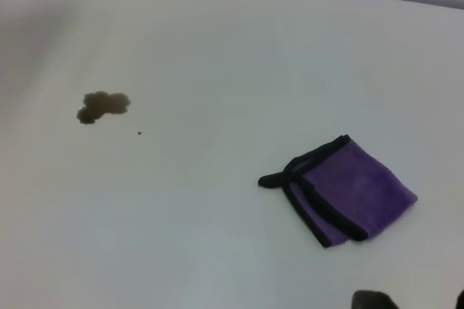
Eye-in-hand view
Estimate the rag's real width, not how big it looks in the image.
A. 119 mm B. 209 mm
A
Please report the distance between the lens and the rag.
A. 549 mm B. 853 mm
A
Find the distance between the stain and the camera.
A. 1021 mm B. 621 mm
B
